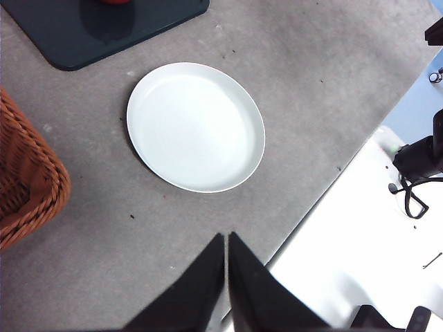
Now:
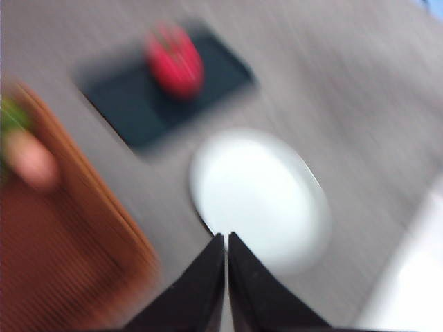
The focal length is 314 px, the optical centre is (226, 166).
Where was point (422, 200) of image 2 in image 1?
[359, 146]
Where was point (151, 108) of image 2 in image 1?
[78, 17]
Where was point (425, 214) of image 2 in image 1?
[360, 159]
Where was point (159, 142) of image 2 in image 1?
[88, 60]
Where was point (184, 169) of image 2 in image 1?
[118, 96]
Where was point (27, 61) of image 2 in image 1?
out of view
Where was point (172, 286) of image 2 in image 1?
on the gripper
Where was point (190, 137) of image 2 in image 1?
[126, 58]
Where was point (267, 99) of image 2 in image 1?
[218, 24]
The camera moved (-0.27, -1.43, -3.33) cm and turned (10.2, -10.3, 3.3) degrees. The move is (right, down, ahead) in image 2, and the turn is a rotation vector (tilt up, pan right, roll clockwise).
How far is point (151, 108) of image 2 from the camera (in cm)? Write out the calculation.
In image 1: (78, 17)
Lens distortion: small
Corrected for the turn = (78, 17) rotated by (-10.2, 10.3, -3.3) degrees = (143, 94)
Parallax in y = 94 - 108 = -14 px
Pixels from centre = 94 - 166 = -72 px
Depth = (focal length * move down - pixels from centre * move ahead) / parallax = (314 * (-1.43) - (-72) * (-3.33)) / (-14) = (-449.02 - 239.76) / (-14) = -688.78 / (-14) = 49.2 cm
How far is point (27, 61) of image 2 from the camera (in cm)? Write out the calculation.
In image 1: out of view, so can't triangulate
Estimated depth ~ 50.4 cm
